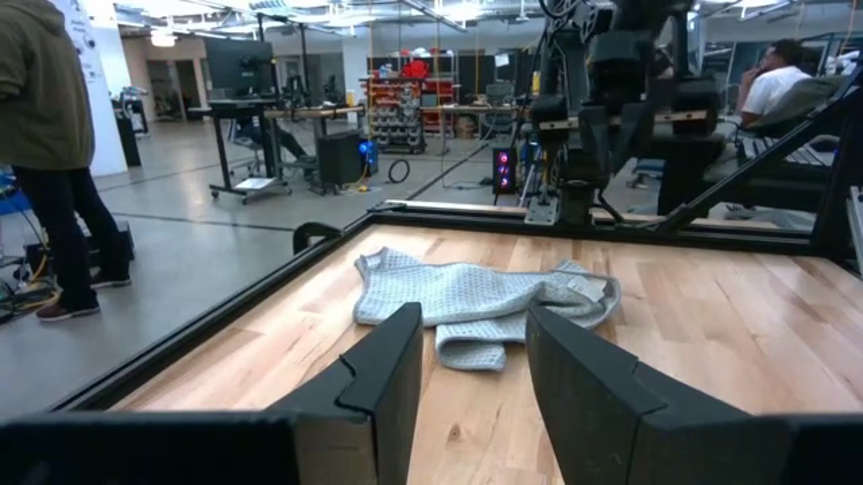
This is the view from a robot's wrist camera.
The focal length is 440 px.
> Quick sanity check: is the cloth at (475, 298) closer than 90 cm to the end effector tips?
Yep
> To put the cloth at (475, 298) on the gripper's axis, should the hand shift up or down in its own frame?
Down
